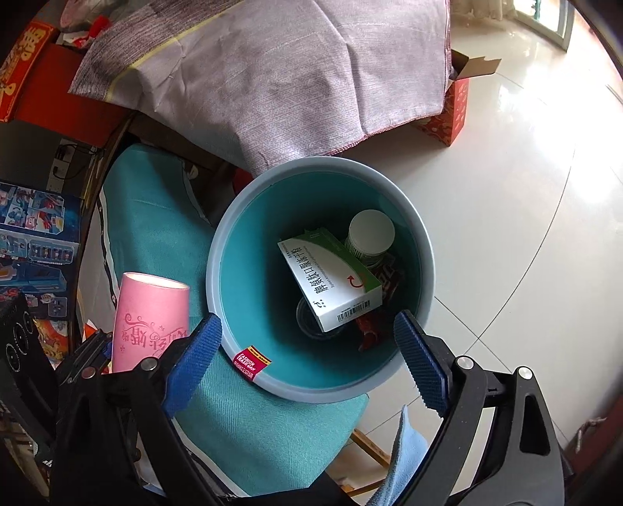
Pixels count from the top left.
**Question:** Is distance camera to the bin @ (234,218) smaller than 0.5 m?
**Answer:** Yes

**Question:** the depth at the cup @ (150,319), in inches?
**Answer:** 4.8 in, roughly.

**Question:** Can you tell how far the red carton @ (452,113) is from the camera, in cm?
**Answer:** Estimated at 40.4 cm.

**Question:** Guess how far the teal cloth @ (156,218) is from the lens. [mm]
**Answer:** About 327 mm.

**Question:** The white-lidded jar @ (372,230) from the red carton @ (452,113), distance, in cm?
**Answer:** Estimated: 41.8 cm.

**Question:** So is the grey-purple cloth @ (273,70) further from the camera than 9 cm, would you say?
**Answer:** Yes

